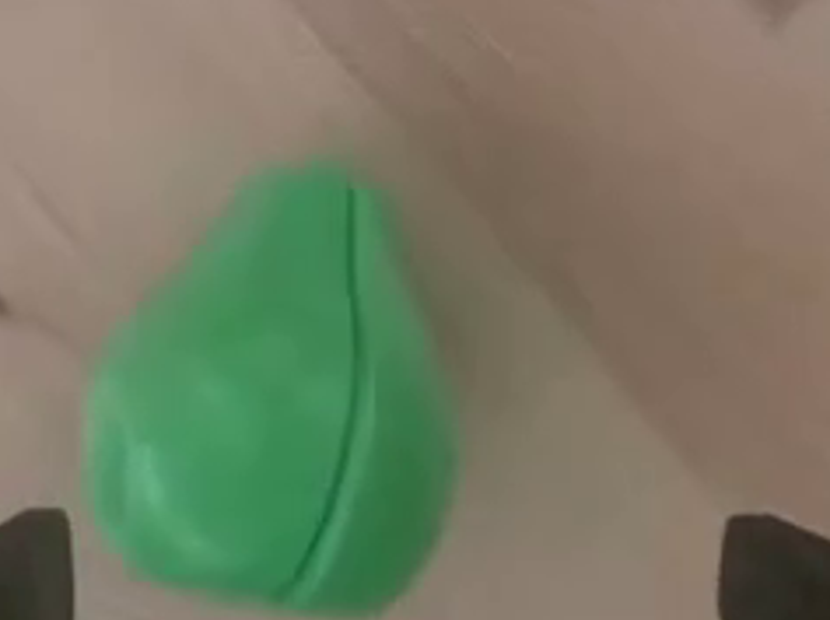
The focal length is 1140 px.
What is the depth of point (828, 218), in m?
0.161
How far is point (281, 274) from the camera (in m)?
0.144
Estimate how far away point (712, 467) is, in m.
0.171
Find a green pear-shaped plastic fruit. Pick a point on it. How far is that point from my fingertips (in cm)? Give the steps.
Where the fingertips would meet: at (424, 560), depth ≈ 10.9 cm
Green pear-shaped plastic fruit: at (271, 439), depth ≈ 13.7 cm
Forward = object depth − fingertip depth = 13.7 − 10.9 = 2.8 cm
Right of the fingertips ≈ -1.6 cm
Down from the fingertips ≈ -1.0 cm
Distance = √(forward² + right² + down²) = √(2.8² + (-1.6)² + (-1.0)²) = 3.4 cm
